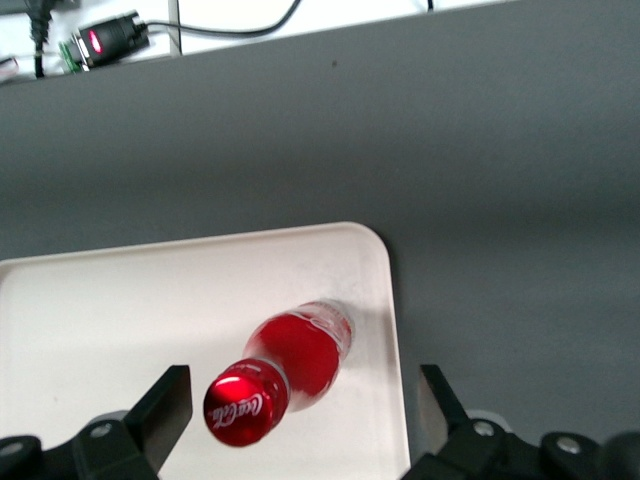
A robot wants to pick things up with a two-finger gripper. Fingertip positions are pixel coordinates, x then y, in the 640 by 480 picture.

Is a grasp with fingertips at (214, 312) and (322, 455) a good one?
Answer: Yes

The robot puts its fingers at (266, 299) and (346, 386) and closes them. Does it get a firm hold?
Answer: No

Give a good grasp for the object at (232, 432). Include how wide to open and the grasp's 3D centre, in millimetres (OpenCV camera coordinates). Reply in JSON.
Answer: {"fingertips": [[232, 333], [313, 420]], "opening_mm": 50, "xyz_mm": [-22, 58, 164]}

